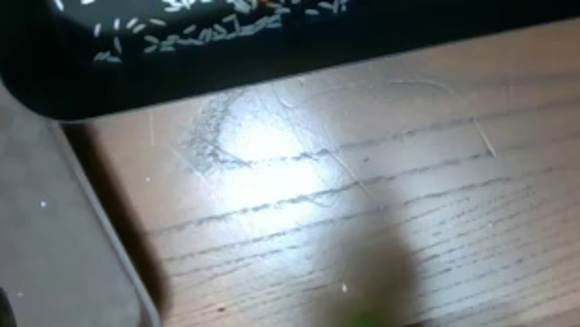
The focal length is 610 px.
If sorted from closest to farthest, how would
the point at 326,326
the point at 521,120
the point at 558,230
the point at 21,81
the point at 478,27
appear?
the point at 478,27
the point at 21,81
the point at 521,120
the point at 558,230
the point at 326,326

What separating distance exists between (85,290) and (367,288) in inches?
5.99

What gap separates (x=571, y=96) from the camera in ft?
0.878

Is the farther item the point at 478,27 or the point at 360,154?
the point at 360,154

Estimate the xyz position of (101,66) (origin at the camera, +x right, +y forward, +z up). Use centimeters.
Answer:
(-8.3, 27.0, 4.4)

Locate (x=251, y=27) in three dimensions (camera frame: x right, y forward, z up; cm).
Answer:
(-1.6, 25.8, 5.9)

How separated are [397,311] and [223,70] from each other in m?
0.169

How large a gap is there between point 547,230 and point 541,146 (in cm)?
4.8

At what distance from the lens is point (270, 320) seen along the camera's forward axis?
0.342 metres

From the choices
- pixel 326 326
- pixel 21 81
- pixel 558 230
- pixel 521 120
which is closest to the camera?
pixel 21 81

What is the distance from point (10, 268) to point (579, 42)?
0.999ft

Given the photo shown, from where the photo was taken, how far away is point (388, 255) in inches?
12.45

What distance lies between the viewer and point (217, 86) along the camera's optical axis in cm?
24.0

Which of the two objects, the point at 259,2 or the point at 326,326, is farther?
the point at 326,326

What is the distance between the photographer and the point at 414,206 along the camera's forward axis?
0.301m

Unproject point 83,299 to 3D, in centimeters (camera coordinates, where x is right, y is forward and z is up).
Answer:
(-11.2, 34.0, -7.4)

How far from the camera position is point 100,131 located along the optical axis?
29.2 centimetres

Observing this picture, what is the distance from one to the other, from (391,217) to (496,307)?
8.2cm

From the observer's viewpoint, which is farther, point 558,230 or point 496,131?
point 558,230

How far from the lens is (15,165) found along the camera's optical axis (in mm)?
300

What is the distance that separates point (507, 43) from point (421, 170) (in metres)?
0.072

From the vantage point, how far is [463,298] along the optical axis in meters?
0.327

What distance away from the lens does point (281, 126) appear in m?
0.284
